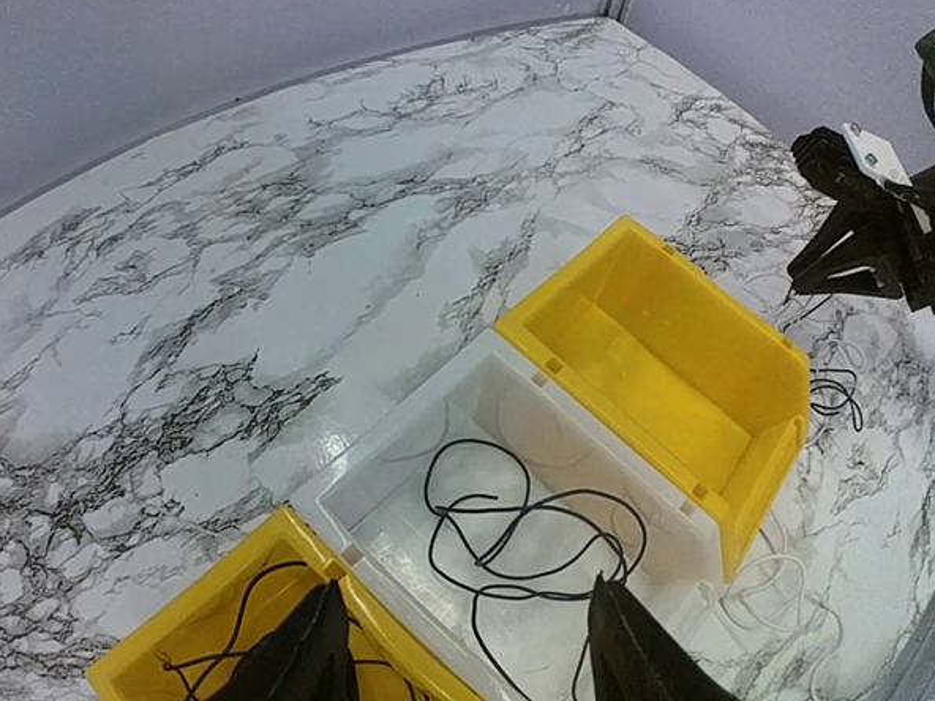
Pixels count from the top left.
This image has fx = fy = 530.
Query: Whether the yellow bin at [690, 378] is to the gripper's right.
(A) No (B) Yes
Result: B
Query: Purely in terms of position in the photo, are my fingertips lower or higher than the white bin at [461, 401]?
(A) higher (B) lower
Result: B
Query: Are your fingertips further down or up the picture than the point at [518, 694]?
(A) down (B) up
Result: B
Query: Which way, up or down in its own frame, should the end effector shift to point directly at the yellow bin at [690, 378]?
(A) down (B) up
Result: A
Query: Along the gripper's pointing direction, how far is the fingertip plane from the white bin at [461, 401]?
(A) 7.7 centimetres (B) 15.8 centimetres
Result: B
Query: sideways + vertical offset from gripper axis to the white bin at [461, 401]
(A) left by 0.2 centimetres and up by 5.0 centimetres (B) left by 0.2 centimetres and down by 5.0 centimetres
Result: B
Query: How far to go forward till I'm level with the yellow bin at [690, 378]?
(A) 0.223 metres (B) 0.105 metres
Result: A
